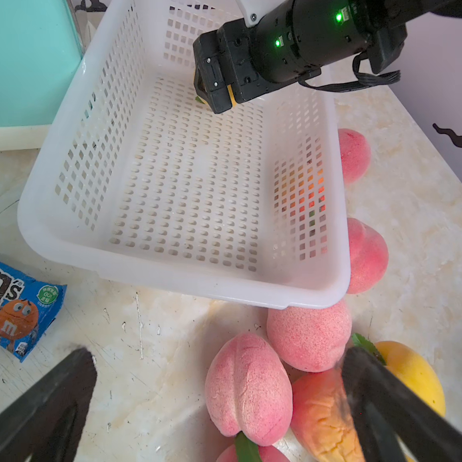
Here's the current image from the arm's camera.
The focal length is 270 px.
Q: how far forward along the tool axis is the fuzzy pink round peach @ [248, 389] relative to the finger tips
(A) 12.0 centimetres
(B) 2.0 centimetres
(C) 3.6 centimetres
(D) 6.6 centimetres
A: D
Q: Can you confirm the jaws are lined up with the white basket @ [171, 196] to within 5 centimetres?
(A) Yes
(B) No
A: B
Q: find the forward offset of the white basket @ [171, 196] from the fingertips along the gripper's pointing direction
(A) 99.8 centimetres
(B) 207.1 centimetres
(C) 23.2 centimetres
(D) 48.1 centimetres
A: C
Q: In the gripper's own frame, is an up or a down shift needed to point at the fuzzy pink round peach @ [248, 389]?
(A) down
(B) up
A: A
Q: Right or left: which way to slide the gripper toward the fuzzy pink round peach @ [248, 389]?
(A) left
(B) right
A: B
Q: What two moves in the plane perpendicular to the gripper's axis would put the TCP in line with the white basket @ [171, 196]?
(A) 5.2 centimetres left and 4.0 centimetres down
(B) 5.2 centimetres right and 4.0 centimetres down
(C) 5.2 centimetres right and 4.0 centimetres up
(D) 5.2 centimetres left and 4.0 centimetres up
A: A
